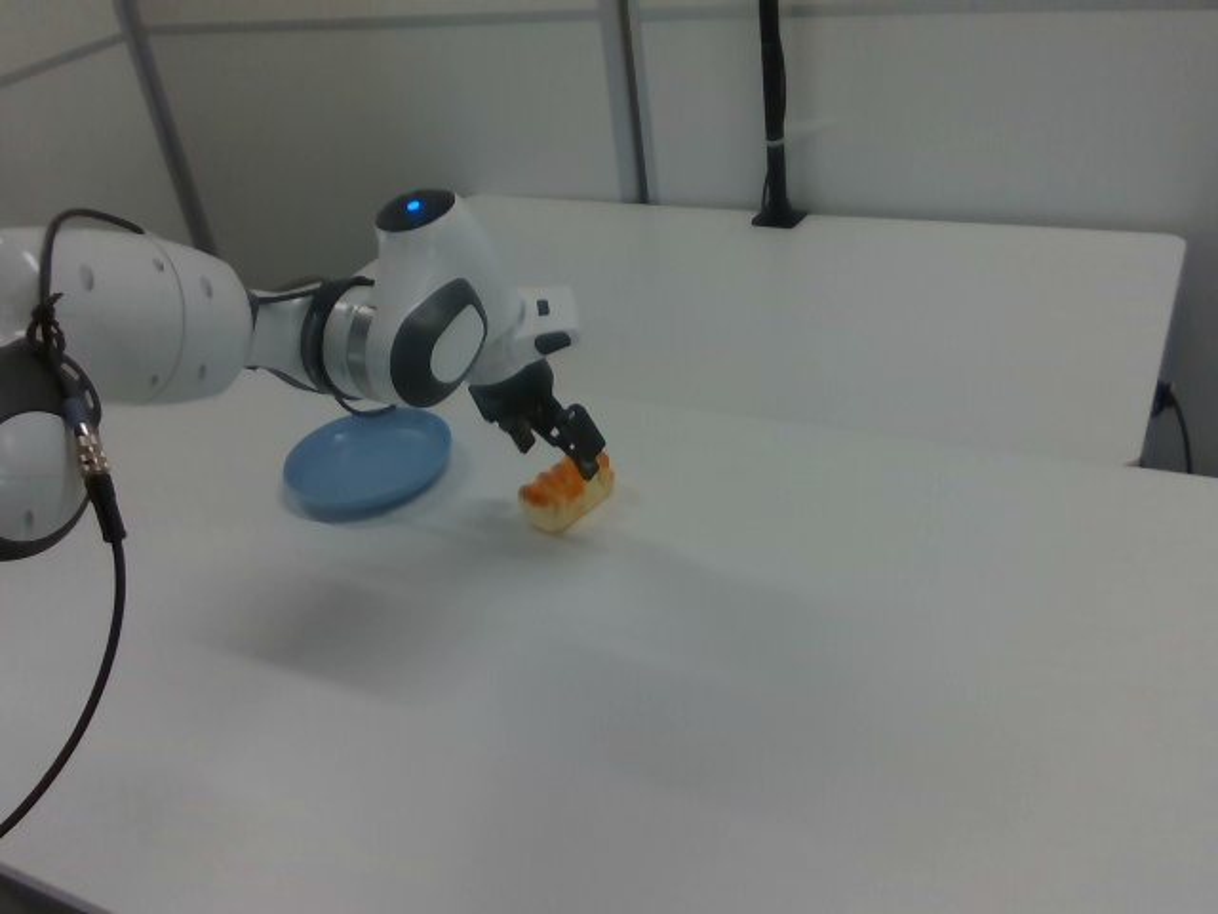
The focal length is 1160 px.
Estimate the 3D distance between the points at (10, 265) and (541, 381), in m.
0.521
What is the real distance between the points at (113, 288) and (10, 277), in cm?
5.5
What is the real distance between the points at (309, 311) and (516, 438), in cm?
30.9
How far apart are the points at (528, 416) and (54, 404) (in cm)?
56.4
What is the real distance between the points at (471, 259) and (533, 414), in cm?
20.1
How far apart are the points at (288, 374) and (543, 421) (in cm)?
25.3
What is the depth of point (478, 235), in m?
0.974
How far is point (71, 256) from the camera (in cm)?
67.2
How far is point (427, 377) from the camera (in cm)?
93.4
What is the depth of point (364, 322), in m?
0.932
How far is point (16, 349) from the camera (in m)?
0.619
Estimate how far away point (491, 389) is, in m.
1.072
